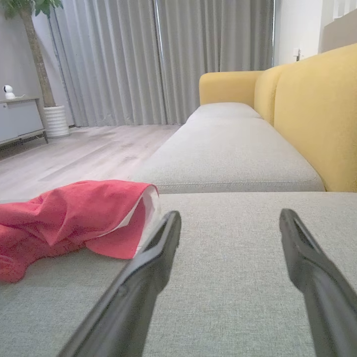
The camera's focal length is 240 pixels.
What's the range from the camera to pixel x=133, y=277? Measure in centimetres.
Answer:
7.6 cm
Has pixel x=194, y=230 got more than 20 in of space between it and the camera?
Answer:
no
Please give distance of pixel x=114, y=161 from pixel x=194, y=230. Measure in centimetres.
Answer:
191.1 cm
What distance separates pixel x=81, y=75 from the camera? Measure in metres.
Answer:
3.933 m
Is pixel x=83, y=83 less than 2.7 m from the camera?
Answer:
no
